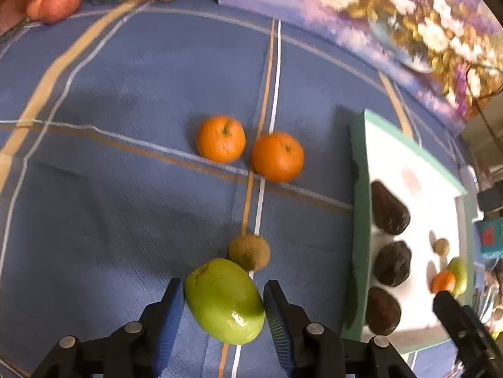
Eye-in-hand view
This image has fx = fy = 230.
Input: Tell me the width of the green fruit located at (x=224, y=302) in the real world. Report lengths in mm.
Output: ~34 millimeters.
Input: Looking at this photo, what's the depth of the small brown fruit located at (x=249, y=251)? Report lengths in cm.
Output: ~13.8 centimeters.
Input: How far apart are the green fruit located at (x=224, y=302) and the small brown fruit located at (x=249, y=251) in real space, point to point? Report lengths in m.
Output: ~0.044 meters.
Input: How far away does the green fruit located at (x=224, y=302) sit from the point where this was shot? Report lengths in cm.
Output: ~10.3 centimeters.
